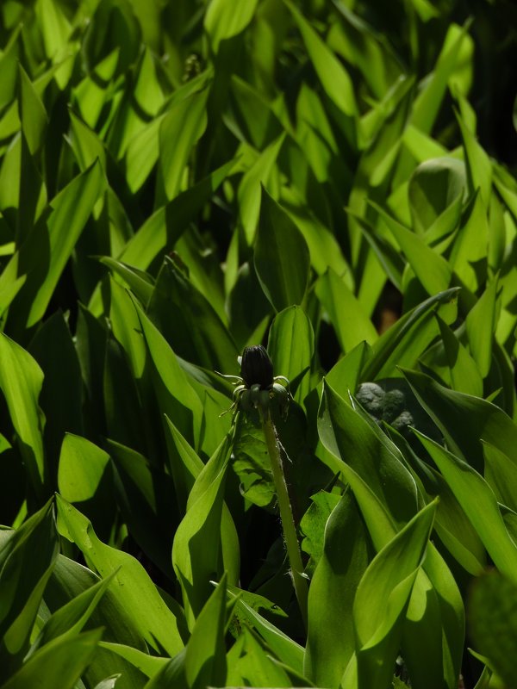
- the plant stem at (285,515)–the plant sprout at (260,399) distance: 6.0 centimetres.
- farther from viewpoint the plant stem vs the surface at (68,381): The surface at (68,381).
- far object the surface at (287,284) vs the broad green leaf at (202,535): The surface at (287,284).
